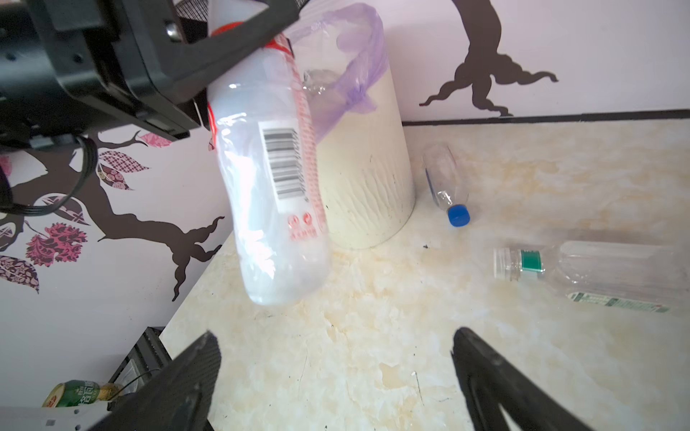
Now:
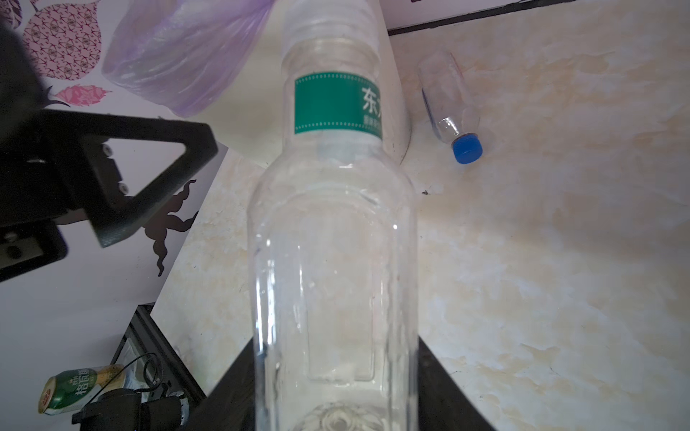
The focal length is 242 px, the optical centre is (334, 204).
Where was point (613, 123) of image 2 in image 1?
[563, 209]
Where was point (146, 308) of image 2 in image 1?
[154, 331]
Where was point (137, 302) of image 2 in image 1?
[147, 323]
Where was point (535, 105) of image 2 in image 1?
[509, 190]
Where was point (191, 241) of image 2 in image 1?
[212, 270]
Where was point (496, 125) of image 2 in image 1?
[481, 201]
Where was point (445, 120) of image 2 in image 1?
[442, 192]
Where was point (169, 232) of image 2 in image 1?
[192, 260]
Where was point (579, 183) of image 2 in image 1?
[542, 250]
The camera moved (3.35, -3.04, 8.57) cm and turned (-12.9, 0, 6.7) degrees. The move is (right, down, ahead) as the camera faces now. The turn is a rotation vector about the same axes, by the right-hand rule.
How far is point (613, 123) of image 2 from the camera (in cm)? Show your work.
In image 1: (563, 209)
Lens distortion: small
Without the rotation = (563, 209) rotated by (12.9, 0, -6.7) degrees = (567, 126)
Parallax in x = 567 - 613 = -46 px
Pixels from centre = 567 - 334 = 233 px
Depth = (focal length * move right - pixels from centre * move ahead) / parallax = (242 * 3.35 - 233 * 8.57) / (-46) = (810.7 - 1996.81) / (-46) = -1186.11 / (-46) = 25.8 cm
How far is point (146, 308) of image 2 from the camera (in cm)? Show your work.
In image 1: (154, 331)
Lens distortion: small, but non-square pixels can throw off triangulation
Estimated depth ~ 60.6 cm
